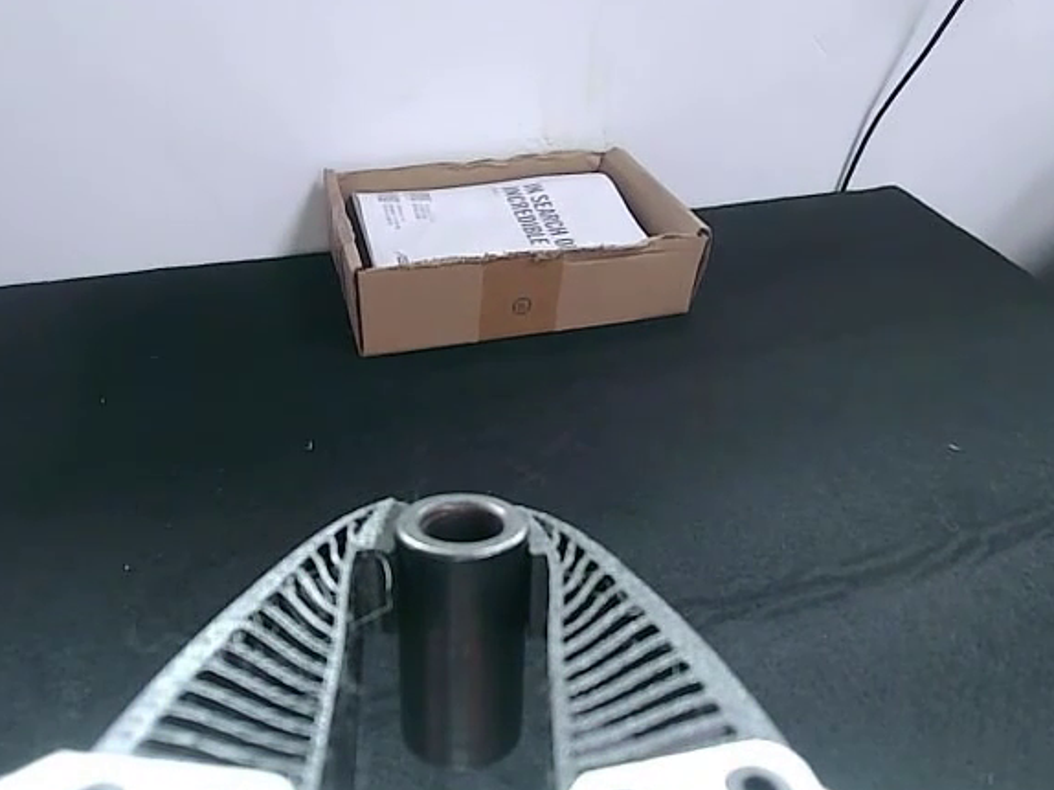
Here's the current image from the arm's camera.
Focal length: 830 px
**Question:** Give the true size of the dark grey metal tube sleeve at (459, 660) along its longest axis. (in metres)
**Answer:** Probably 0.04 meters.

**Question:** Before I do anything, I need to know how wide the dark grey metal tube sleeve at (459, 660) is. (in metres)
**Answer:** 0.02 meters

